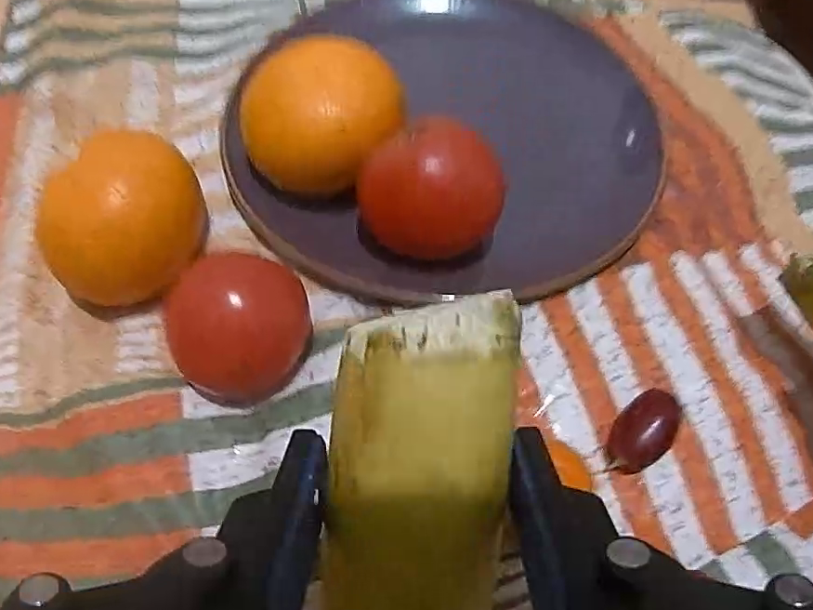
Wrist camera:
If the image were rotated 180 degrees, which side would the purple plate seen at (x=570, y=125) be on, left or right?
Answer:
left
Drag the purple plate seen at (x=570, y=125) horizontally toward the nearest side edge of the frame. Which of its sides is at the front, left or right?
Answer:
right
